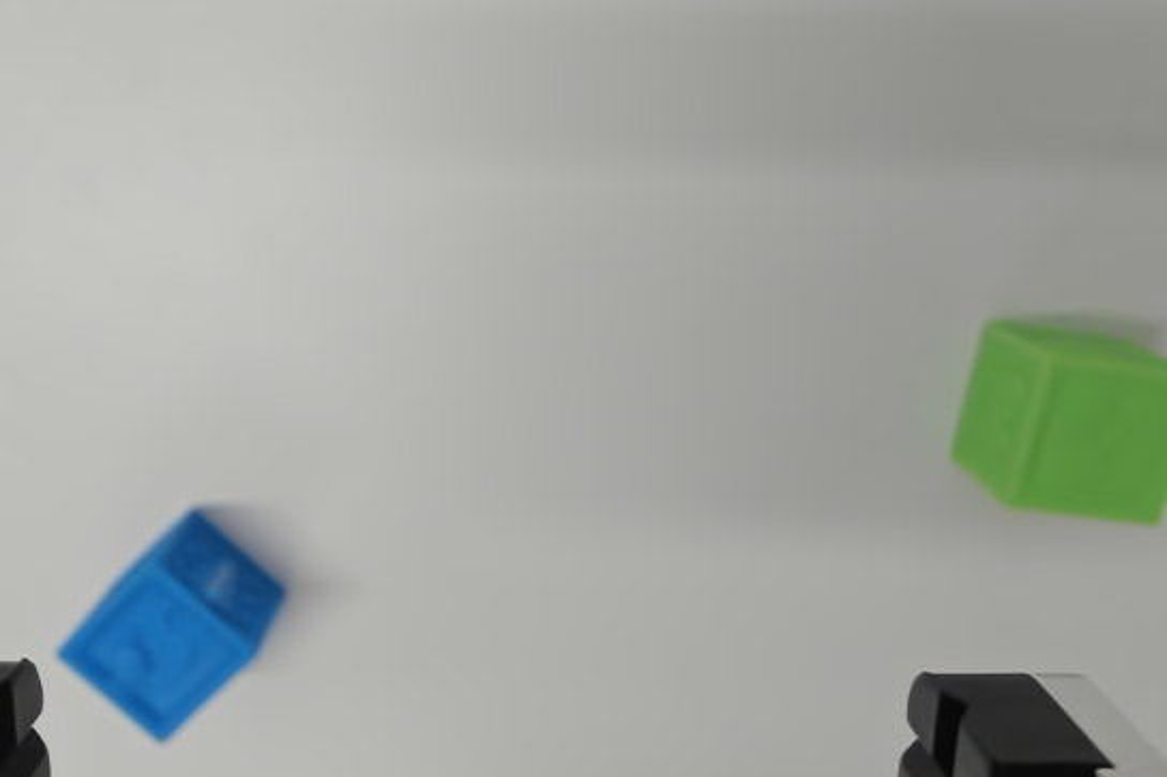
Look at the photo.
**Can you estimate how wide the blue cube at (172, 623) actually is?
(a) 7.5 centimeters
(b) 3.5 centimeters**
(a)

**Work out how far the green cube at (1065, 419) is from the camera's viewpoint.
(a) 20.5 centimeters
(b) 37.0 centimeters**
(b)

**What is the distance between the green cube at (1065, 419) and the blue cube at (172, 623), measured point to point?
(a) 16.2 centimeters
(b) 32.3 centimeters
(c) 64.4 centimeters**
(b)

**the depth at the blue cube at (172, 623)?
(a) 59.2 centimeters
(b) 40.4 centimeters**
(b)

